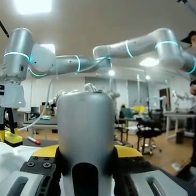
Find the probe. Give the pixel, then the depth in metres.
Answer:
(34,140), 0.497 metres

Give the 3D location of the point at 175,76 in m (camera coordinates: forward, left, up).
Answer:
(4.712, -3.985, 1.087)

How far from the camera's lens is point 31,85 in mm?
4304

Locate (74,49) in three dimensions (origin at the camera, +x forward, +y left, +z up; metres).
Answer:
(3.035, 0.657, 1.429)

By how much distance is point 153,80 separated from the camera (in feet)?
16.647

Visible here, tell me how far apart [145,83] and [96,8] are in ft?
14.114

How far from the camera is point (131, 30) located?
2167 mm

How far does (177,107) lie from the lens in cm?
280.4

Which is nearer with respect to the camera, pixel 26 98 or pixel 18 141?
pixel 18 141

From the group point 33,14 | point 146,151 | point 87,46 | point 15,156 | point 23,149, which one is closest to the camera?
point 15,156

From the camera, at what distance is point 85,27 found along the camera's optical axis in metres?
2.107

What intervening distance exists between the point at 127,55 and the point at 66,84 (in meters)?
4.513

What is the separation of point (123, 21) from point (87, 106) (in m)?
2.478

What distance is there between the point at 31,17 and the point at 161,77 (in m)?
5.842

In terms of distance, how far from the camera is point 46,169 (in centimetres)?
6.0

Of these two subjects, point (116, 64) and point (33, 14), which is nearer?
point (33, 14)

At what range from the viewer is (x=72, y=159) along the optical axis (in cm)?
7.4

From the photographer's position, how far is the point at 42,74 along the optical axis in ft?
1.359
